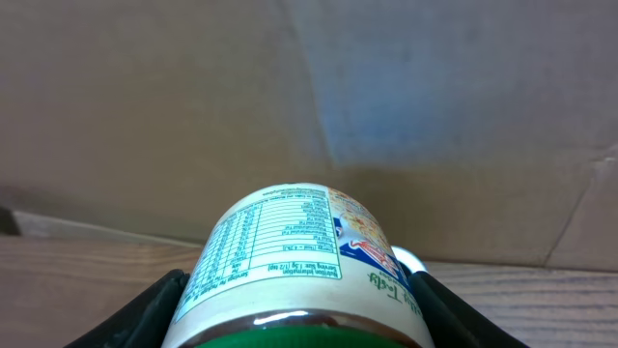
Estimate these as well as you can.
### Which is nearer in depth, the jar seen at (300, 243) or the surface at (538, 325)?
1. the surface at (538, 325)
2. the jar seen at (300, 243)
2.

### The surface at (538, 192) is how far from the camera?
1. 15.0 inches
2. 7.3 inches
2.

### How far does the camera sit from the surface at (42, 70)?
1. 3.8 inches
2. 0.8 inches
3. 1.8 inches
4. 8.1 inches
4.

### Guess how far the surface at (553, 103) is from the lens.
1. 5.6 inches
2. 2.7 inches
1.

### i need the depth for the surface at (392, 20)
1. 9.1 inches
2. 5.2 inches
2.

